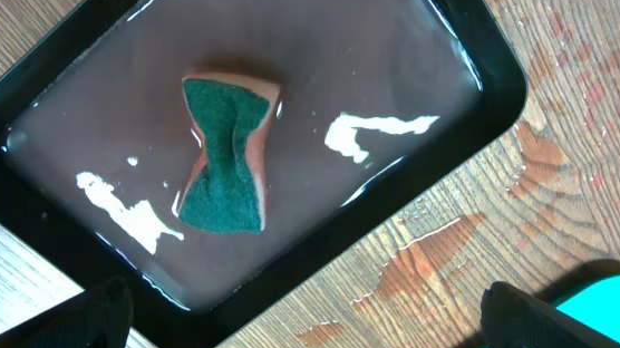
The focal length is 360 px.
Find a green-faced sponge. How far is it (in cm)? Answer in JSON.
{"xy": [231, 99], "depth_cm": 20.1}
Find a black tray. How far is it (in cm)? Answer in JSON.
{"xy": [186, 331], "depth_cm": 24.4}
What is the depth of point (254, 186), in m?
0.216
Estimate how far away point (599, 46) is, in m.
0.237
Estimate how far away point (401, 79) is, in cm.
22.5
